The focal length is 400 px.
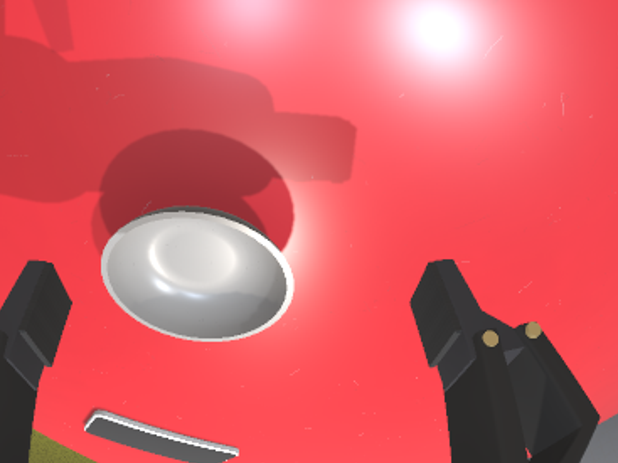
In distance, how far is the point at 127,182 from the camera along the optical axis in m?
0.156

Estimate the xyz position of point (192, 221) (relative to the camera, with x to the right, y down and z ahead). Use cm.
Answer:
(-5.0, -0.4, 16.7)

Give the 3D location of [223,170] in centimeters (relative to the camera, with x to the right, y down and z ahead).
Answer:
(-3.5, -2.4, 15.7)

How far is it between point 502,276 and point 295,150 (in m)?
0.152

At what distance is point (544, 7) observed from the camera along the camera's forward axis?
121 millimetres

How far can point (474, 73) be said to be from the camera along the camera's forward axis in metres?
0.138

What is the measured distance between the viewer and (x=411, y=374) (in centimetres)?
28.6

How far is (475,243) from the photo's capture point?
199 millimetres

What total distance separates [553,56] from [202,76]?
0.470 feet

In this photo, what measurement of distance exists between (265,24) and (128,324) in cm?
18.9

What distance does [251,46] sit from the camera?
0.409 feet

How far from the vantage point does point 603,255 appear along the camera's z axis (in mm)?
226

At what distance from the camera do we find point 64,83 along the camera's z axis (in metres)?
0.123

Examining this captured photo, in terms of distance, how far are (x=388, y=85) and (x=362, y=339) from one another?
16.1cm
